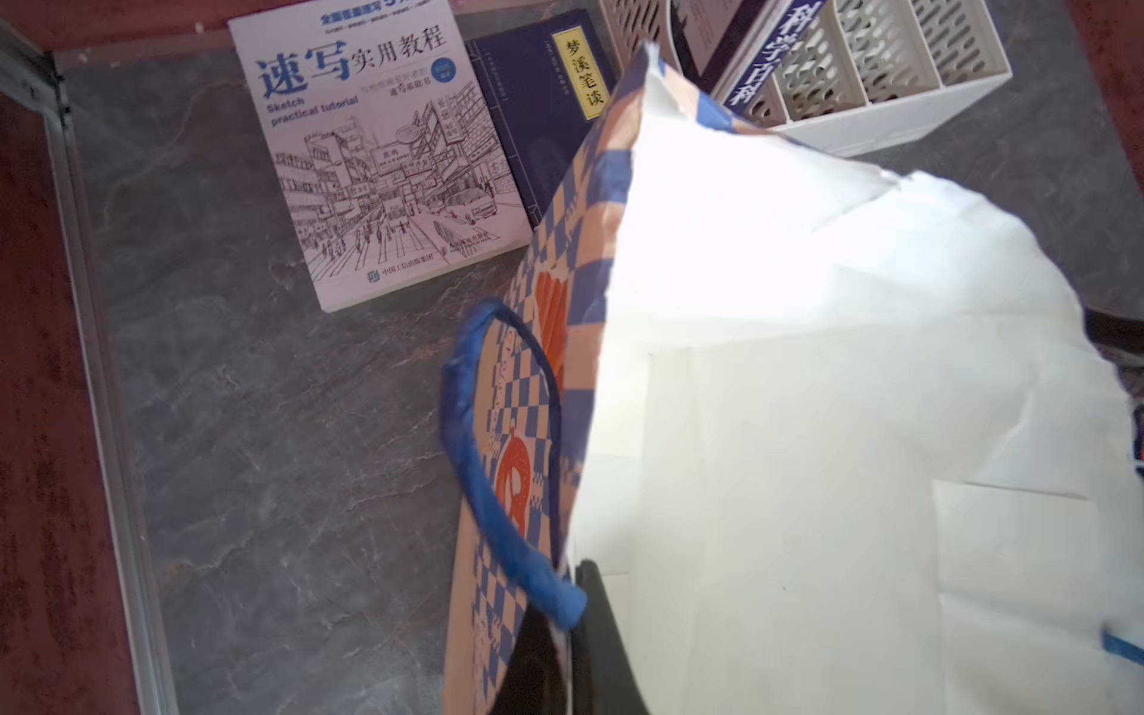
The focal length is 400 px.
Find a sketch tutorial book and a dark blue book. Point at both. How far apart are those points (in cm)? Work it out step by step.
Sketch tutorial book: at (378, 161), depth ≈ 35.6 cm
Dark blue book: at (544, 105), depth ≈ 38.9 cm
Offset across the image ≈ 15.9 cm
Depth offset = 38.9 - 35.6 = 3.3 cm
Distance = √(offset across the image² + depth offset²) = √(15.9² + 3.3²) = 16.2 cm
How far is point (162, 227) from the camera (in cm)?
33.7
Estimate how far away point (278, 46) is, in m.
0.36
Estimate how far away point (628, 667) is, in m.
0.06
